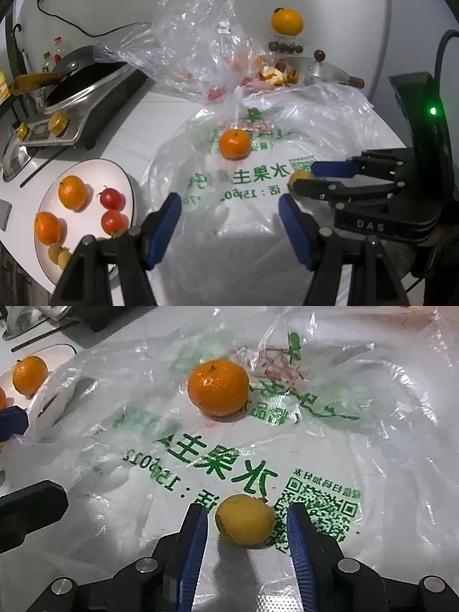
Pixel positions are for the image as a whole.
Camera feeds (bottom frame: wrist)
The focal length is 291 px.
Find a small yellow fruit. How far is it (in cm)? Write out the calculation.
Position in the image: (246, 520)
Opposite edges: (214, 513), (274, 526)
Size in pixels = sqrt((274 - 214)^2 + (526 - 513)^2) = 61 px
Real size: about 2.9 cm
Distance from the camera = focal length * real size / size in pixels = 291 * 2.9 / 61 = 13.8 cm
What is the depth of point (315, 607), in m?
0.07
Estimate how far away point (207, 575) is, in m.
0.13
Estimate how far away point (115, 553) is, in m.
0.14
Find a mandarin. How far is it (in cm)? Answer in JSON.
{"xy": [218, 387], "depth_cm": 17.7}
